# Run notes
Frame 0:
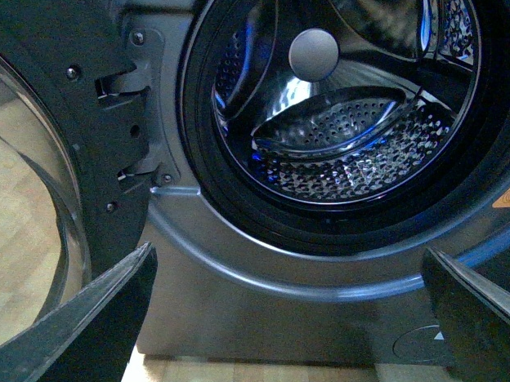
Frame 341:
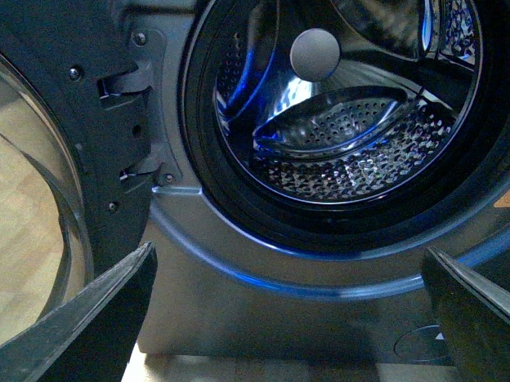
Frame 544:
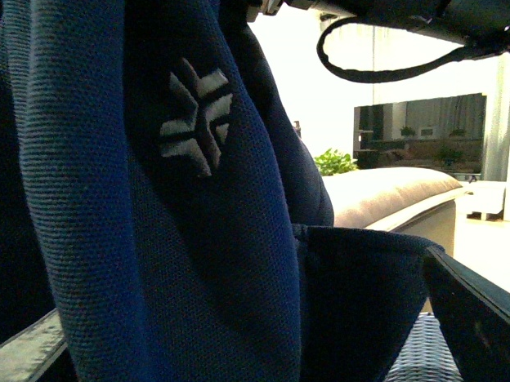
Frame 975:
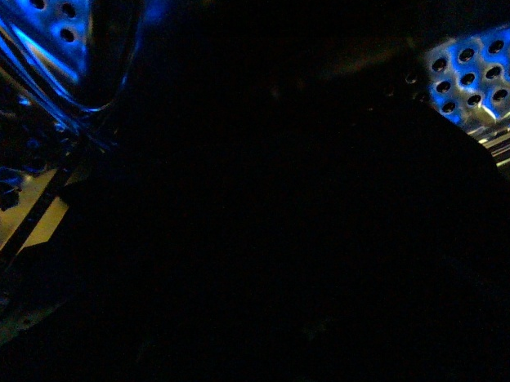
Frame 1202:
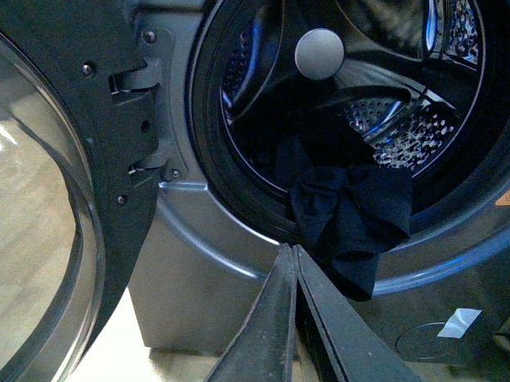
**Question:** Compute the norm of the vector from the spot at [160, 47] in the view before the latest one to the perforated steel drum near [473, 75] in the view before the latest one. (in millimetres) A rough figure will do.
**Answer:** roughly 226 mm

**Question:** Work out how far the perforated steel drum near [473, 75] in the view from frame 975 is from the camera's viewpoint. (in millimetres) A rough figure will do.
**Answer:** roughly 238 mm

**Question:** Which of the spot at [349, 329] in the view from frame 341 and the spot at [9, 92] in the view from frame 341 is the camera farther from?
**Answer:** the spot at [349, 329] in the view from frame 341

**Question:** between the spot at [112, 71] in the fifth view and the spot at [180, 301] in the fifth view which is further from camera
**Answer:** the spot at [180, 301] in the fifth view

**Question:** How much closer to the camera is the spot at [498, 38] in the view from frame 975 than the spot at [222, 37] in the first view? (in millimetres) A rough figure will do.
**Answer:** 89 mm

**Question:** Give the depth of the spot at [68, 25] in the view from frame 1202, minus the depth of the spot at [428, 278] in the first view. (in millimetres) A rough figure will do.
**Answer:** 131 mm

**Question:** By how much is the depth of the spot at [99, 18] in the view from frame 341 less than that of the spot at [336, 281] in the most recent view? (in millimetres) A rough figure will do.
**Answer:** 174 mm

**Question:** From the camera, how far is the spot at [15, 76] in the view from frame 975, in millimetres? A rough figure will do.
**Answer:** roughly 231 mm

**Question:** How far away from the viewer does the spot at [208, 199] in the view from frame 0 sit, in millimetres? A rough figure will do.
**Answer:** roughly 411 mm

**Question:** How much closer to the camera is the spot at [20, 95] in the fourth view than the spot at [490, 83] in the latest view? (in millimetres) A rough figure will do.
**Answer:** 149 mm

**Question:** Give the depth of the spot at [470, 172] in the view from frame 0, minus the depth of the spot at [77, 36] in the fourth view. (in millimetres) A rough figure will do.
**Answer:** 174 mm

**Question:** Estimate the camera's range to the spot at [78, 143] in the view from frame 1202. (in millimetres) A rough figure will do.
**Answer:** roughly 256 mm

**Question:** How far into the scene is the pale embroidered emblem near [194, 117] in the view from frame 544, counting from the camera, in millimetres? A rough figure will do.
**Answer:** roughly 90 mm

